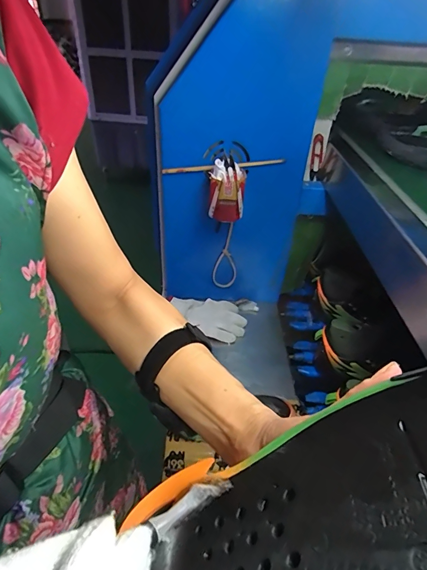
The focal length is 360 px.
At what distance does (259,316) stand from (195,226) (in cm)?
26.0

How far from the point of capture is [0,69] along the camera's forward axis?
0.622ft

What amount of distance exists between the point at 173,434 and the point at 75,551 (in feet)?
1.503

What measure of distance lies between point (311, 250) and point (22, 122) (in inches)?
30.03

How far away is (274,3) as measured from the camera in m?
0.562

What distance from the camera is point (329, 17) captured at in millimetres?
602

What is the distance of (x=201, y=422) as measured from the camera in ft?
0.978

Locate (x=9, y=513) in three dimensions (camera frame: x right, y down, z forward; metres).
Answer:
(-0.159, 0.178, 0.284)

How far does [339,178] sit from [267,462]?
61.5 centimetres

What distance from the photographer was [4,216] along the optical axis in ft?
0.671

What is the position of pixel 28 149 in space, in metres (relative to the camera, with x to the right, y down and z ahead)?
(-0.112, -0.082, 0.221)

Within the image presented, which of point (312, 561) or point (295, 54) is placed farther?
point (295, 54)

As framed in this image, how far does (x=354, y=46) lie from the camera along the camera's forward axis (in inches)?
24.33

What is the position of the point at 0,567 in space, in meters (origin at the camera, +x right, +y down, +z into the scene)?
(-0.100, 0.133, 0.172)

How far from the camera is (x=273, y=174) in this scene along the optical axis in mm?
723

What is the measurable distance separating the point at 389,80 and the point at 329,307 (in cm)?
46.8

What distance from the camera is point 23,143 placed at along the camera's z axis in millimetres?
217

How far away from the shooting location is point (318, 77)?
2.085 feet

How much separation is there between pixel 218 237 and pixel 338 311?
0.327m

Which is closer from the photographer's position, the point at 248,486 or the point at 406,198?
the point at 248,486

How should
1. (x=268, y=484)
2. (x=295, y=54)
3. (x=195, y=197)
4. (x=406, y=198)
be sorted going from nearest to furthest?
(x=268, y=484) → (x=406, y=198) → (x=295, y=54) → (x=195, y=197)

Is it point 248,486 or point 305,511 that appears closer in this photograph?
point 305,511

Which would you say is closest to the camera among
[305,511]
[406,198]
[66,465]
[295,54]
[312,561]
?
[312,561]
